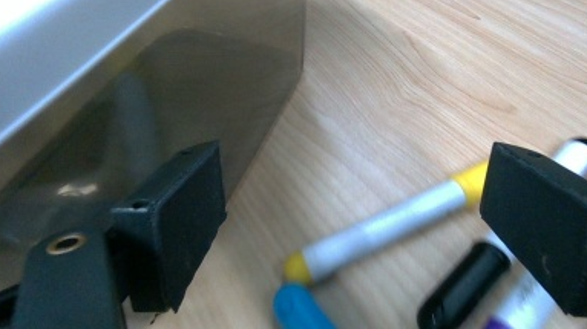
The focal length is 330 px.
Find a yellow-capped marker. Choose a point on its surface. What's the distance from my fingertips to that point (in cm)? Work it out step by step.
Where the fingertips would meet: at (346, 164), depth ≈ 11.2 cm
Yellow-capped marker: at (391, 225), depth ≈ 15.2 cm
Forward = object depth - fingertip depth = 15.2 - 11.2 = 4.0 cm
Right of the fingertips ≈ 2.4 cm
Down from the fingertips ≈ 3.0 cm
Total distance = √(forward² + right² + down²) = √(4.0² + 2.4² + 3.0²) = 5.5 cm
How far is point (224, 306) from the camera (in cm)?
14.6
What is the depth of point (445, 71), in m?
0.226
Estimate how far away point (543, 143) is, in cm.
19.0
